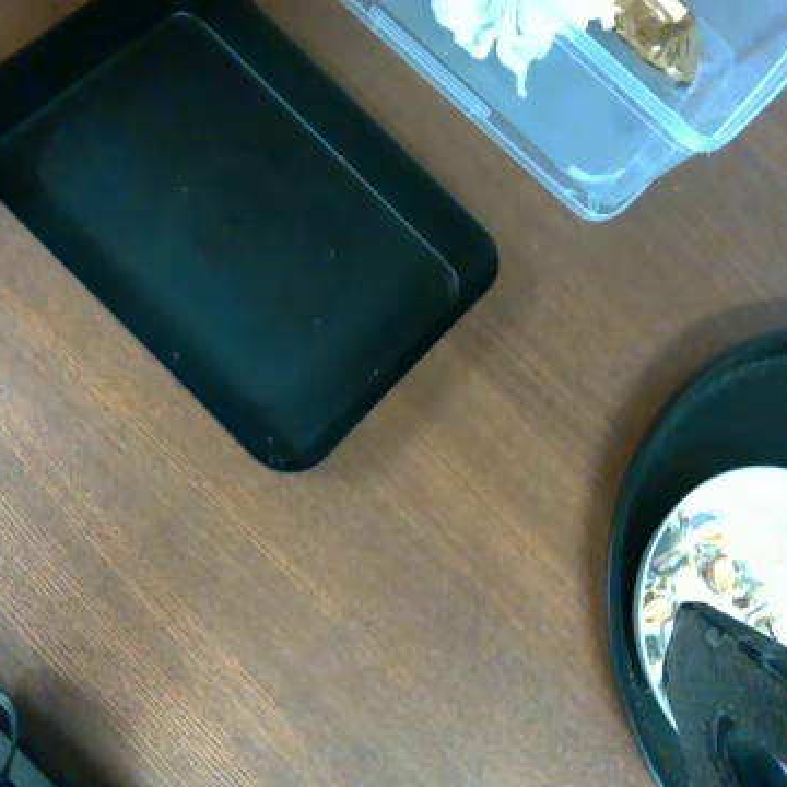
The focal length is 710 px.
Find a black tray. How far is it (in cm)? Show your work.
Position in the image: (200, 173)
Endpoints: (109, 307), (333, 83)
Span in pixels = sqrt((333 - 109)^2 + (307 - 83)^2) = 317 px
Real span ≈ 19.8 cm
Depth = focal length * real span / span in pixels = 710 * 19.8 / 317 = 44.3 cm
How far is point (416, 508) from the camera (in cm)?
41.4
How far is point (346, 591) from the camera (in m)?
0.397
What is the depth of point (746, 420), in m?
0.464
